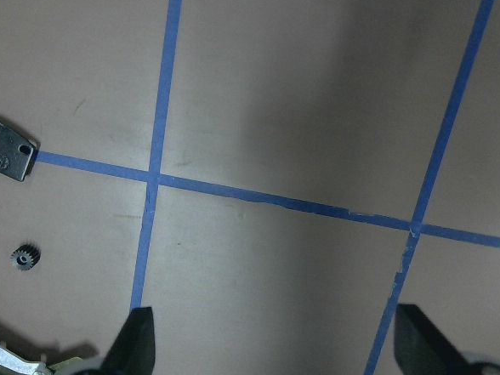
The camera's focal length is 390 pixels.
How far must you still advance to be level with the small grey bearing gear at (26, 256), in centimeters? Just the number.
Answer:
19.6
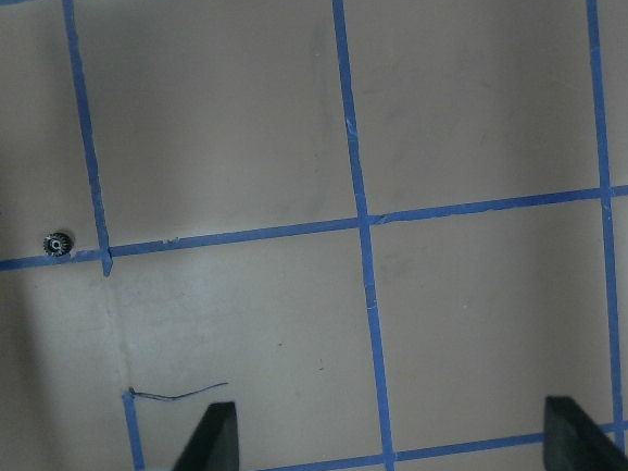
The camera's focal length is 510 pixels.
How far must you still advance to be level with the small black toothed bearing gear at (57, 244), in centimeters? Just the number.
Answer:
31.4
